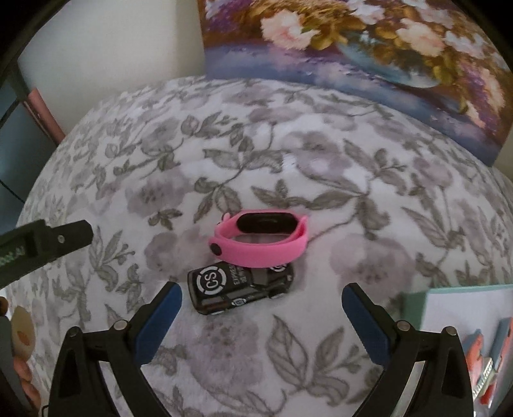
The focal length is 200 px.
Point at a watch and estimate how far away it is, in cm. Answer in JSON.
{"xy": [248, 222], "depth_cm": 13.9}
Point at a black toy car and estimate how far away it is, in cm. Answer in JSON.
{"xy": [220, 287], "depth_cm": 11.1}
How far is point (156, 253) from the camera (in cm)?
15.2
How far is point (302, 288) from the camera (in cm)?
13.1
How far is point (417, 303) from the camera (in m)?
0.094
